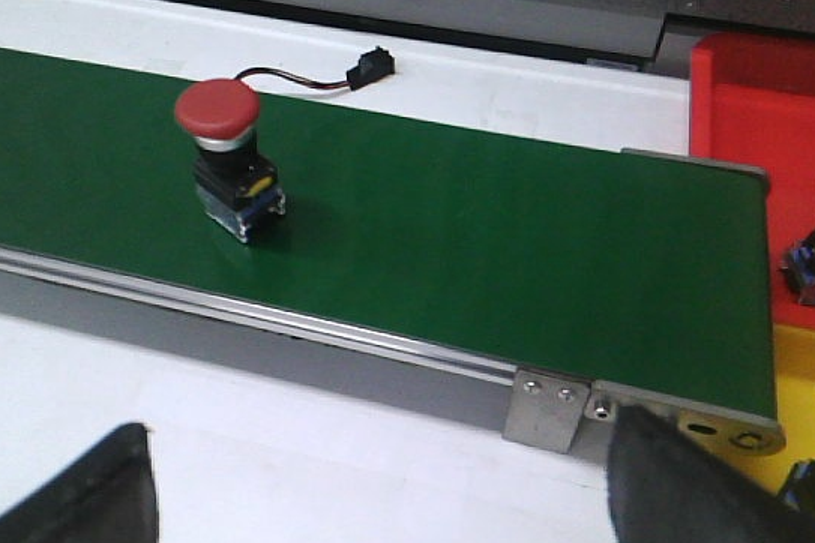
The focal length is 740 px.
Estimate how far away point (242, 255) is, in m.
0.376
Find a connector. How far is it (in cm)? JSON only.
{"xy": [374, 65], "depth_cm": 56.4}
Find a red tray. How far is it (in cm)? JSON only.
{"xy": [775, 102], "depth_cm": 53.5}
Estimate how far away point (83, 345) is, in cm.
43.2
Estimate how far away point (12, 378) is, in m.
0.420
